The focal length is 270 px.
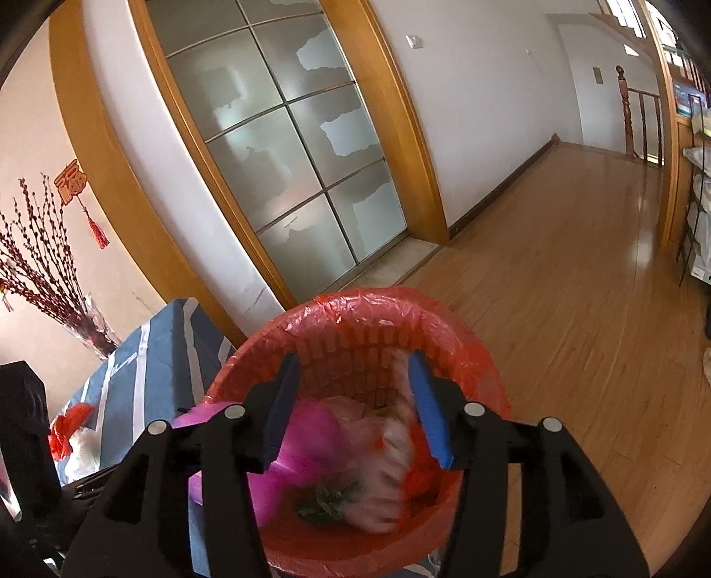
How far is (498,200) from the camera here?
1827 millimetres

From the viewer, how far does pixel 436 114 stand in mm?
1260

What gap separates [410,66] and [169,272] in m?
1.475

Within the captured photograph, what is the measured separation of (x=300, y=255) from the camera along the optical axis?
143.5 cm

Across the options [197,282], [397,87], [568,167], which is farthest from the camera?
[568,167]

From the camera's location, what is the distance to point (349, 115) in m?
1.297

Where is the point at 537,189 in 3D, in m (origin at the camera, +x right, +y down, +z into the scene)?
(1.481, -0.817, 1.767)

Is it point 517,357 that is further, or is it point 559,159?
point 559,159

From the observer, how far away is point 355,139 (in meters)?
1.371

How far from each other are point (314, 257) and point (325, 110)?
80.9 cm

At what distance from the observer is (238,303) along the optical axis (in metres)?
1.012

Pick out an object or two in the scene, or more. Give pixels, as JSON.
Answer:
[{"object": "red-and-white bag", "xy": [73, 439]}, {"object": "pink bag", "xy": [306, 449]}, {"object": "glass sliding door", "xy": [284, 146]}]

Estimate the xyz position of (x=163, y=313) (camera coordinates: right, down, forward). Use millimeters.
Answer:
(-402, 49, 475)

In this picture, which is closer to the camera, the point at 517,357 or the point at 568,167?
the point at 517,357

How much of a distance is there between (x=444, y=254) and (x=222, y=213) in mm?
1227

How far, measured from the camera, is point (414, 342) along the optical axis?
28.2 cm

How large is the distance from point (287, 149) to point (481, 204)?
4.429ft

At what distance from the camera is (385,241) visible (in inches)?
68.74
